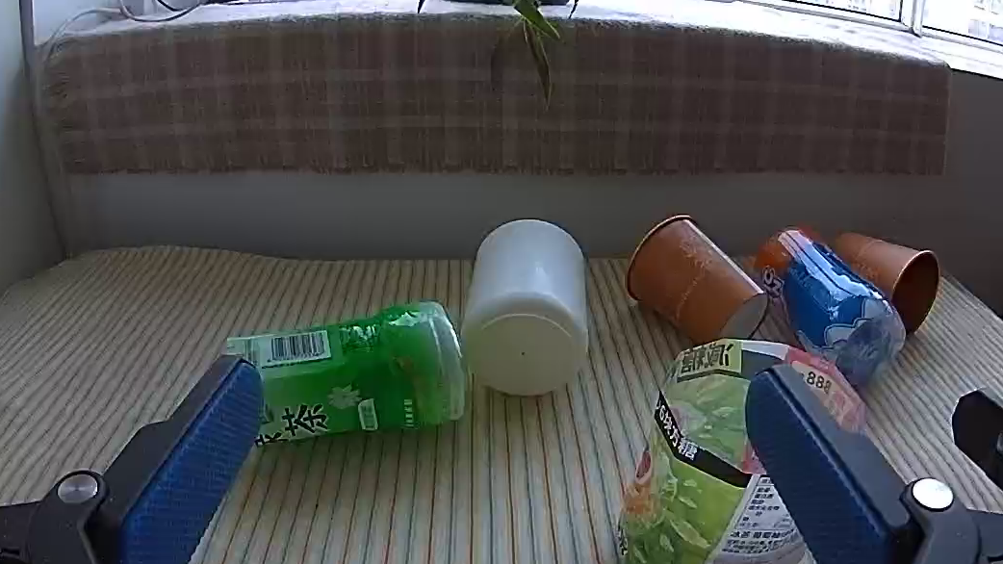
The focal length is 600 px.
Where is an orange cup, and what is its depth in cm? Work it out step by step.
Location: (681, 273)
Endpoints: (665, 318), (727, 255)
Apparent size = √((727 - 665)² + (318 - 255)²) = 88 px
True size ≈ 5.8 cm
Distance from the camera = focal length × true size / apparent size = 600 × 5.8 / 88 = 39.5 cm
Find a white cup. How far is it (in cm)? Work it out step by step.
Location: (526, 309)
Endpoints: (465, 307), (585, 307)
Apparent size = 585 - 465 = 120 px
True size ≈ 6.7 cm
Distance from the camera = focal length × true size / apparent size = 600 × 6.7 / 120 = 33.5 cm
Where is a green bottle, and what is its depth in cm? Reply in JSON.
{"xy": [392, 370], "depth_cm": 27.2}
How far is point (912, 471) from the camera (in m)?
0.255
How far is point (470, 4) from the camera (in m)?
0.526
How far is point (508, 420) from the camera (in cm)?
31.5
